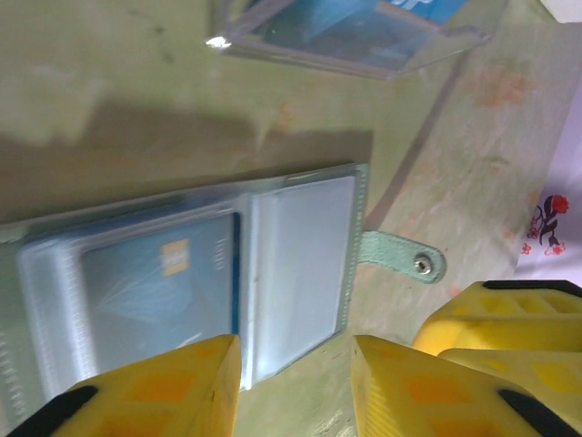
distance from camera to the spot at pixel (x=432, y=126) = 9.1 inches
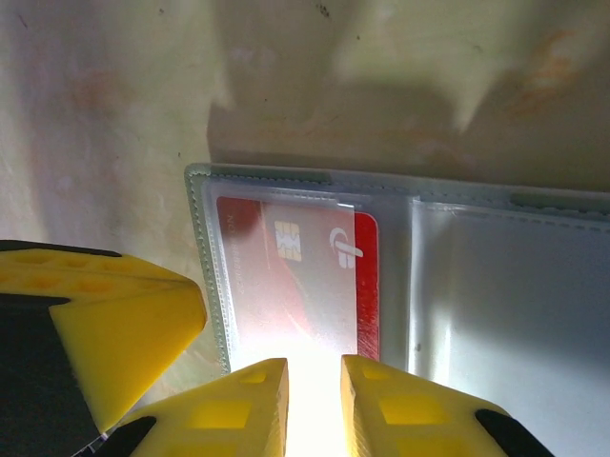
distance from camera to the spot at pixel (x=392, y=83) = 3.2 inches
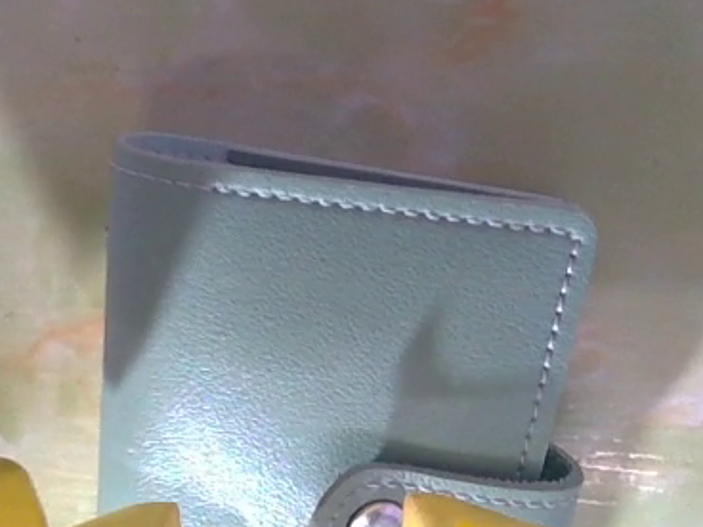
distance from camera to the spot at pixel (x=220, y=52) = 4.8 inches
